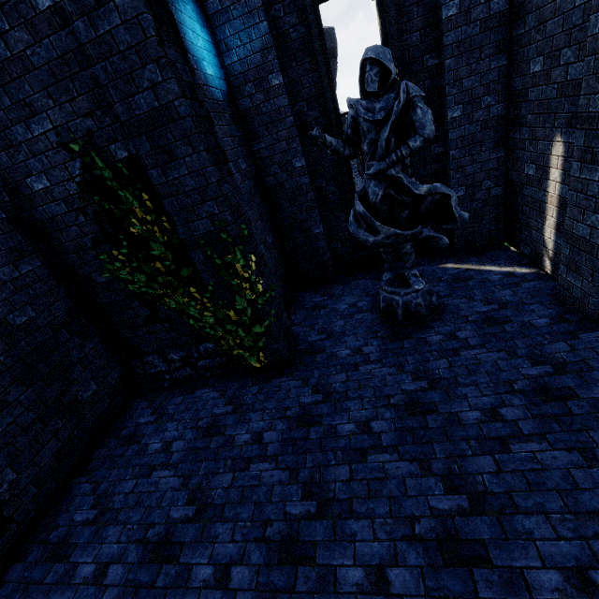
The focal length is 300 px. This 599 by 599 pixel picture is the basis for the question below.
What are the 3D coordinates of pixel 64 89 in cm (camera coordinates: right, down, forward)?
(-290, -259, 369)

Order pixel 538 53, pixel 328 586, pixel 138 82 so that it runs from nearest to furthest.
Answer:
pixel 328 586 < pixel 138 82 < pixel 538 53

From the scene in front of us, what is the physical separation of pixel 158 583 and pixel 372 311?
4.94 meters

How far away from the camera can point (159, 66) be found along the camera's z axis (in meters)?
3.22

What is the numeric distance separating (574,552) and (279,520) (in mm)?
2556

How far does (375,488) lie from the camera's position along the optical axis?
10.5 ft

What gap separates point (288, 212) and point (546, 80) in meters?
4.79

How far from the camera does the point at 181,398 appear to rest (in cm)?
546

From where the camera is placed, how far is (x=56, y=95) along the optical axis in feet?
12.3

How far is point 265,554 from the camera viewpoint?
2977 mm

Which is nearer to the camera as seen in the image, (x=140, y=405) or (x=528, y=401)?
(x=528, y=401)

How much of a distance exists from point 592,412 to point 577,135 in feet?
10.9

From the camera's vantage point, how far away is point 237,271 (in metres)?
4.24

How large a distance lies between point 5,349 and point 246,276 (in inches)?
134

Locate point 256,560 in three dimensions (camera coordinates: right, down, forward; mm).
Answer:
(-420, 2574, 2957)

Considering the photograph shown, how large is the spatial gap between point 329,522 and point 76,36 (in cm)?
599

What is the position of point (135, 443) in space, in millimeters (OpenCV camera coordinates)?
(-2648, 2316, 4828)

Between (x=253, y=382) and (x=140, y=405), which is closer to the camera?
(x=253, y=382)

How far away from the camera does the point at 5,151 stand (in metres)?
4.15

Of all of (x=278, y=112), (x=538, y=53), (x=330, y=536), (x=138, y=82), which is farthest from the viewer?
(x=278, y=112)

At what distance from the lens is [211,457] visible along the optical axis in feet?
13.7

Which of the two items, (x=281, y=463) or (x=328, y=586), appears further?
(x=281, y=463)

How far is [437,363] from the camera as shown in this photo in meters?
4.40
